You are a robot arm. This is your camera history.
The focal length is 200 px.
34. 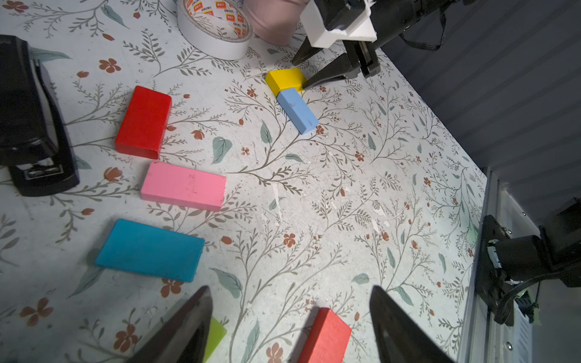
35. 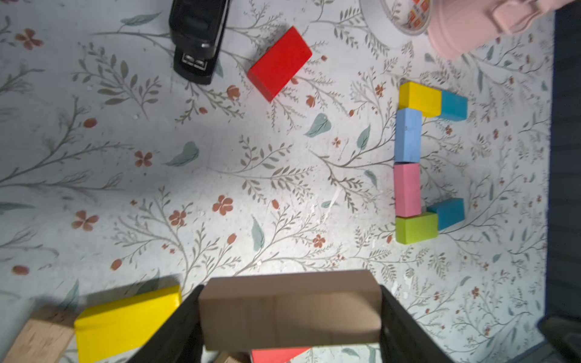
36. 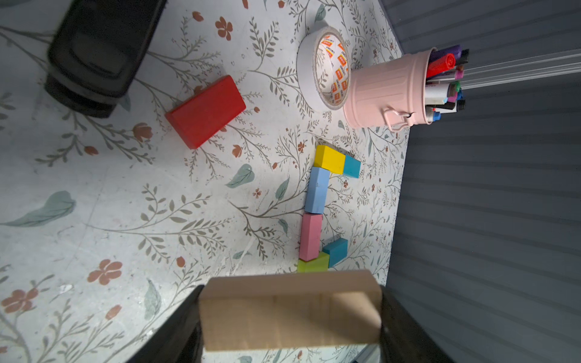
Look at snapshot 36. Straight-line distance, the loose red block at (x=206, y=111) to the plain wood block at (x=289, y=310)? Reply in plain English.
I'd say 142 millimeters.
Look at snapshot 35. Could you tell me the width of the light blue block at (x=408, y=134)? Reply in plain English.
I'd put it at 32 millimeters.
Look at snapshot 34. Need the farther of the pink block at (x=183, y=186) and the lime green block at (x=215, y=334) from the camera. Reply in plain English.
The more distant is the pink block.
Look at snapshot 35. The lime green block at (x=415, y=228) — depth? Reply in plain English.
251 millimeters or so.
